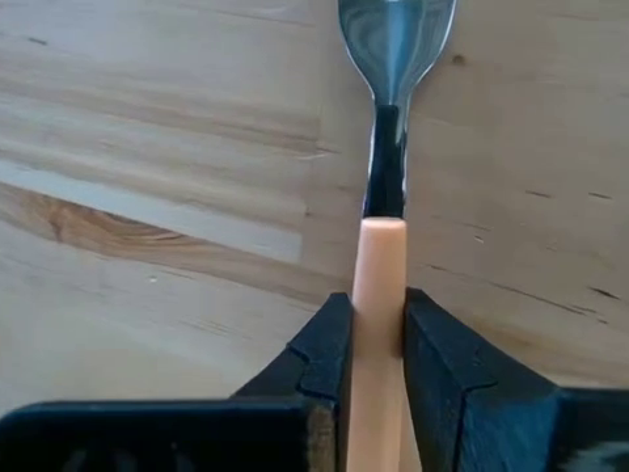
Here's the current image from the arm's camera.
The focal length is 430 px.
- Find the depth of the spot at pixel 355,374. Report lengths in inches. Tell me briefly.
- Approximately 3.8 inches.
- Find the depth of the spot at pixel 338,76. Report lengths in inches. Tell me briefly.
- Approximately 4.0 inches.
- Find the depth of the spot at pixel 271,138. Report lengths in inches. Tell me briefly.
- Approximately 4.4 inches.
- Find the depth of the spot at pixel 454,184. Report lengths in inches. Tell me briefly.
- Approximately 3.9 inches.
